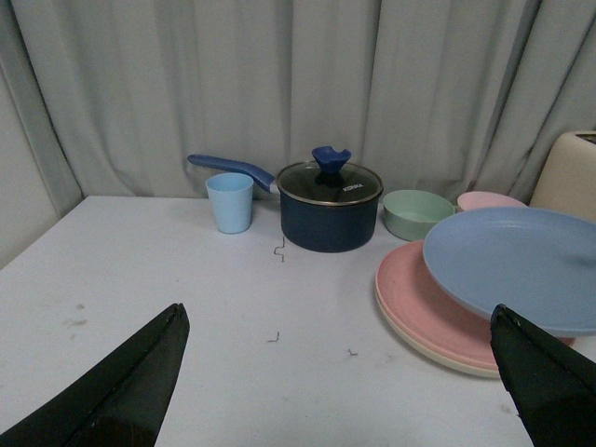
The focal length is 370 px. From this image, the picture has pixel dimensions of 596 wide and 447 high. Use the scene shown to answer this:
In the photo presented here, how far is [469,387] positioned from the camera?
37.4 cm

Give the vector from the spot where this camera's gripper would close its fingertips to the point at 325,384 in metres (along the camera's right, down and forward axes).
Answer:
(0.019, 0.137, 0.276)

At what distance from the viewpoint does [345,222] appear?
54.7 cm

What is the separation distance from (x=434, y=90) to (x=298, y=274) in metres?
0.36

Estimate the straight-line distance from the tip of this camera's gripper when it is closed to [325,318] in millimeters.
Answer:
365

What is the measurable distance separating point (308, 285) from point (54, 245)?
413 millimetres

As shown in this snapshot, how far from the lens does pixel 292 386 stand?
0.38 meters

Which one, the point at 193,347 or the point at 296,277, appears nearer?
the point at 193,347

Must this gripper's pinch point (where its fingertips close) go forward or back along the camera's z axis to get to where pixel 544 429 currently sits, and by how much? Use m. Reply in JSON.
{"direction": "back", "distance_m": 0.020}

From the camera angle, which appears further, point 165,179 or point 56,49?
point 165,179

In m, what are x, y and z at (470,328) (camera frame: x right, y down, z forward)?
(0.203, 0.117, 0.435)

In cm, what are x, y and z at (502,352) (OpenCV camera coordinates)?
(5.2, 3.2, 9.5)

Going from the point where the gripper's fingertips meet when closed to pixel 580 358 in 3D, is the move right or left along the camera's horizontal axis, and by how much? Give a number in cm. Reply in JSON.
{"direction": "right", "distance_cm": 5.1}

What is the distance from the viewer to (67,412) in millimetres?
63

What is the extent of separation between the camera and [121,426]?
2.78 inches

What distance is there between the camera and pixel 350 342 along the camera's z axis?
42.3cm

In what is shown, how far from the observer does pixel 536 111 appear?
0.60 m

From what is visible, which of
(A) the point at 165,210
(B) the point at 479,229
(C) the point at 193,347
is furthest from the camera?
(A) the point at 165,210

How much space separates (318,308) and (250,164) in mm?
314

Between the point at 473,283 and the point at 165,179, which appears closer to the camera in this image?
the point at 473,283

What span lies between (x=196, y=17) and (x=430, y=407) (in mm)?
576

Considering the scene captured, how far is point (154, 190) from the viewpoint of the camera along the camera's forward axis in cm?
71.5

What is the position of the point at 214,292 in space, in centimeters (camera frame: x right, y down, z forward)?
(-11.1, 8.5, 49.4)

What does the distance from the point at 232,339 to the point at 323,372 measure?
111mm

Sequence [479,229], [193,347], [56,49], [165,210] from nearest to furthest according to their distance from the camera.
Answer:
[193,347] → [479,229] → [56,49] → [165,210]

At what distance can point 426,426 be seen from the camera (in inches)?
13.45

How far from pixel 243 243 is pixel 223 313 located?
16.0 centimetres
